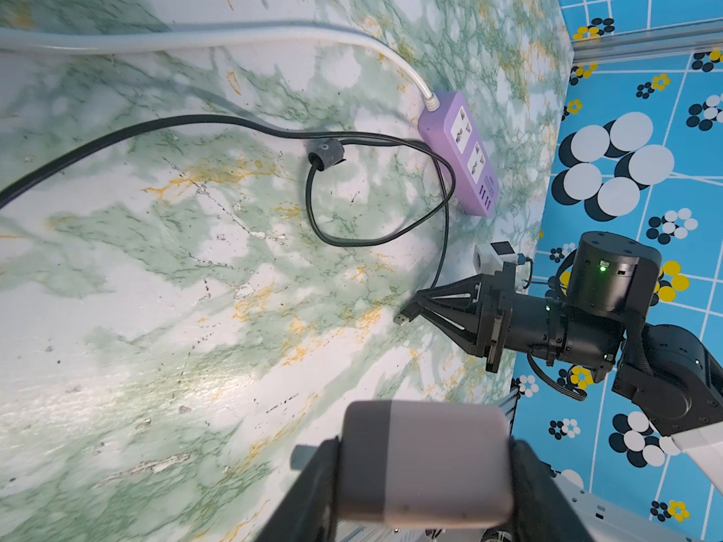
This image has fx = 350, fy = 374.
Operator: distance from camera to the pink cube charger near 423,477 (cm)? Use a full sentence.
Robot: The depth of the pink cube charger near 423,477 is 8.1 cm.
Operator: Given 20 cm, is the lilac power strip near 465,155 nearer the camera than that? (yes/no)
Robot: No
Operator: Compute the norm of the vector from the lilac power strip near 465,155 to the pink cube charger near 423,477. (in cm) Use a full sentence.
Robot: The pink cube charger near 423,477 lies at a distance from the lilac power strip near 465,155 of about 34.1 cm.
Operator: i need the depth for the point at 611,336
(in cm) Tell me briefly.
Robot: The point at 611,336 sits 29.1 cm from the camera.
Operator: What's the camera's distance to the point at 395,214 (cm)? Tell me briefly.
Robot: The point at 395,214 is at a depth of 34.4 cm.
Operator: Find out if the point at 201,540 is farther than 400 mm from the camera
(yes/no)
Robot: No
